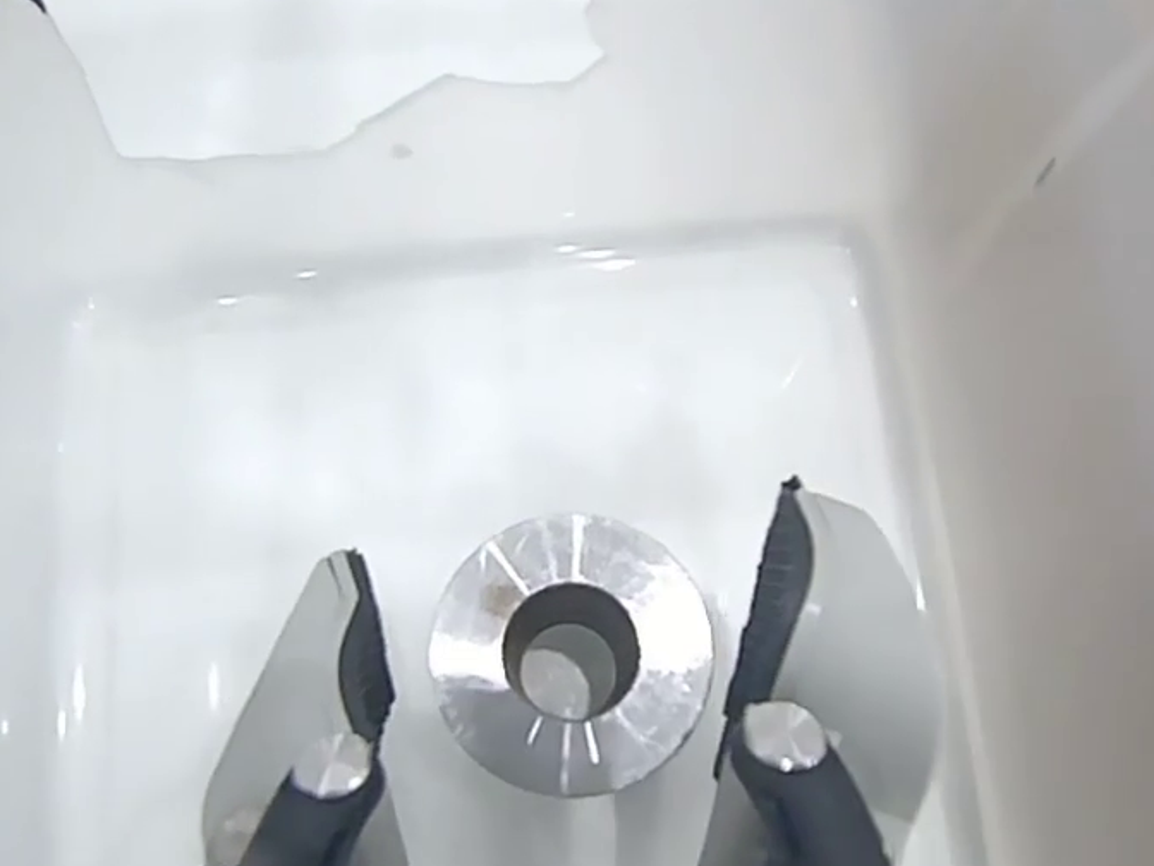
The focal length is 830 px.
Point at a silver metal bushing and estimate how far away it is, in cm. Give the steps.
Pixel: (572, 643)
Opposite edges: (430, 655), (713, 655)
Span in pixels = 713 - 430 = 283 px
Actual span ≈ 3.8 cm
Depth = focal length * actual span / span in pixels = 830 * 3.8 / 283 = 11.1 cm
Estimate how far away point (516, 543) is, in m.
0.113
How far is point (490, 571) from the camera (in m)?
0.113
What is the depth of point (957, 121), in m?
0.137
